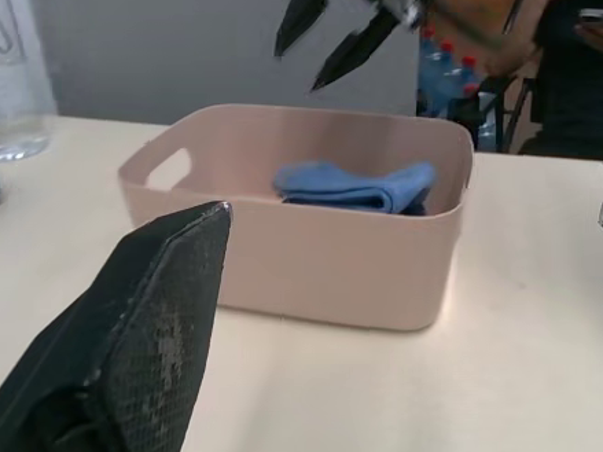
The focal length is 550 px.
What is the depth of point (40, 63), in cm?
80.1
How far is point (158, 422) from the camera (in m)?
0.067
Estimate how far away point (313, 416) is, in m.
0.298
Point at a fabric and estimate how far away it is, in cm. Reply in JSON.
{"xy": [312, 183], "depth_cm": 36.0}
